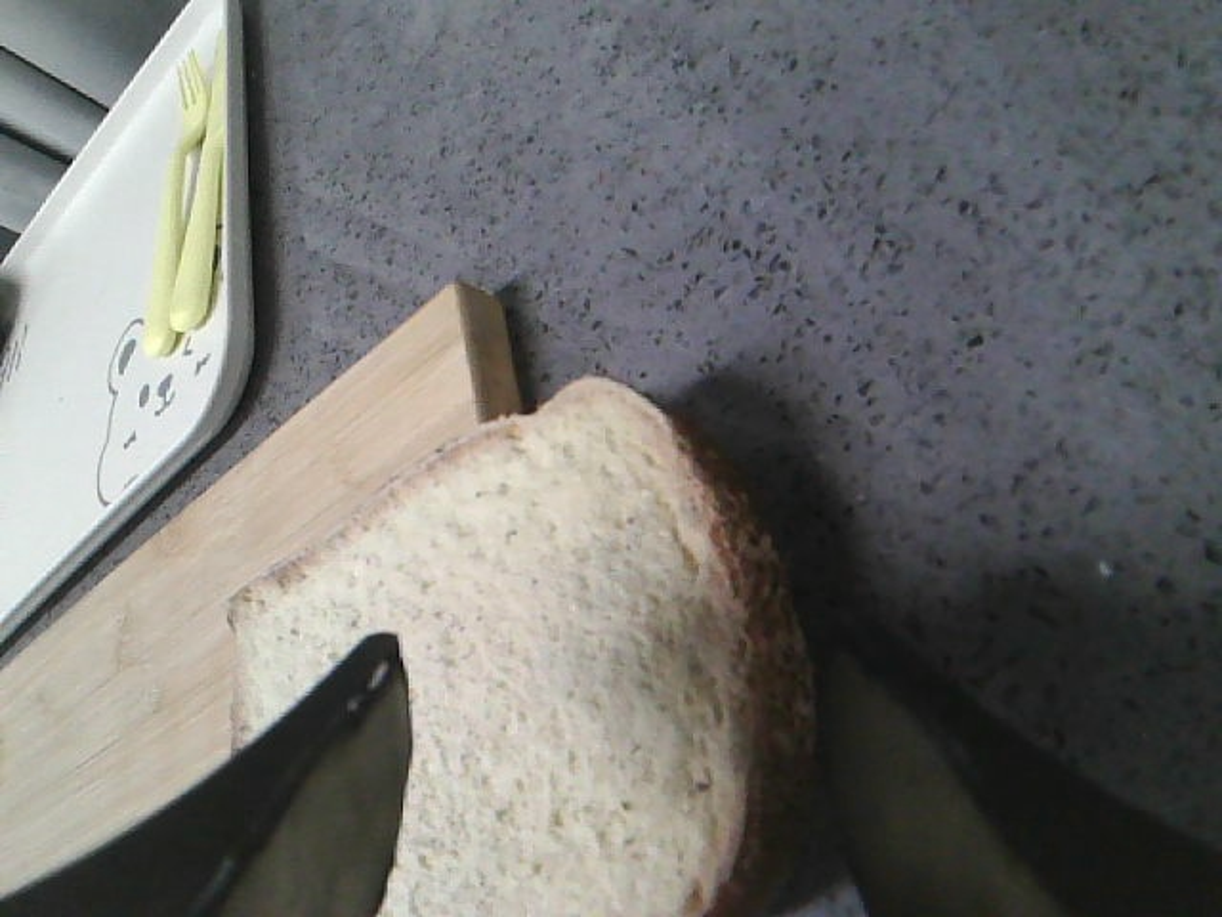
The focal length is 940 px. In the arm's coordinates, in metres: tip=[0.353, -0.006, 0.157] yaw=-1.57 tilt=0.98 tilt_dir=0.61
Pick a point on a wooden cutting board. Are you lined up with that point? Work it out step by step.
Wooden cutting board: at (117, 702)
Where the gripper would land, going straight down: (754, 712)
Gap right in the picture ≈ -0.246 m
Gap up in the picture ≈ 0.024 m
Picture right, in the arm's axes = (cos(yaw), sin(yaw)) = (cos(-1.57), sin(-1.57)) = (0.001, -1.000)
Picture up, in the arm's axes = (-sin(yaw), cos(yaw)) = (1.000, 0.001)
Move = gap right × picture right + gap up × picture up = -0.246 × (0.001, -1.000) + 0.024 × (1.000, 0.001) = (0.024, 0.246) m
New position = tip + move = (0.353, -0.006) + (0.024, 0.246) = (0.377, 0.240) m
Distance to move = √(0.024² + 0.246²) = 0.247 m
Lined up (within 0.02 m)? 0.247 ≥ 0.02, so no
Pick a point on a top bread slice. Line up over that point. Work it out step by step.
Top bread slice: at (575, 581)
Where the gripper would land, going straight down: (754, 712)
Gap right in the picture ≈ -0.034 m
Gap up in the picture ≈ 0.024 m
Picture right, in the arm's axes = (cos(yaw), sin(yaw)) = (cos(-1.57), sin(-1.57)) = (0.001, -1.000)
Picture up, in the arm's axes = (-sin(yaw), cos(yaw)) = (1.000, 0.001)
Move = gap right × picture right + gap up × picture up = -0.034 × (0.001, -1.000) + 0.024 × (1.000, 0.001) = (0.024, 0.034) m
New position = tip + move = (0.353, -0.006) + (0.024, 0.034) = (0.377, 0.028) m
Distance to move = √(0.024² + 0.034²) = 0.042 m
Already lined up (within 0.02 m)? 0.042 ≥ 0.02, so no
